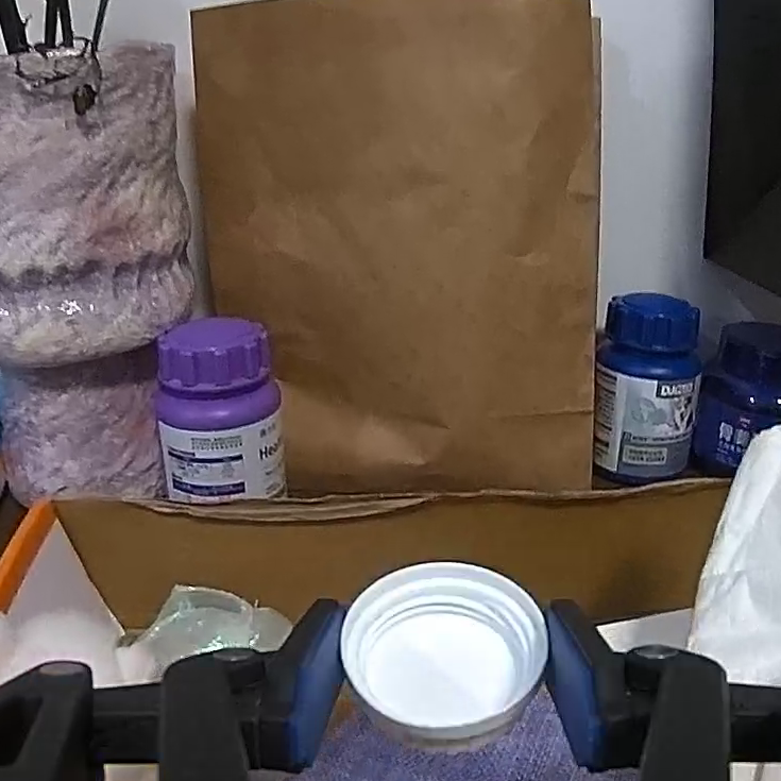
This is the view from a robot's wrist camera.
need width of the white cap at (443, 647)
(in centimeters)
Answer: 3.5 centimeters
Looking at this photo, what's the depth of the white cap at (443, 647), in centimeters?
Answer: 13.6 centimeters
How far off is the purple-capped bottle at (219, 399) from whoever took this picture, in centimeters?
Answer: 35.0 centimeters
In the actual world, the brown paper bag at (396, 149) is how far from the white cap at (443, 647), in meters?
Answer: 0.279 meters
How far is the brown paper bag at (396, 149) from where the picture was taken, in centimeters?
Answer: 35.7 centimeters
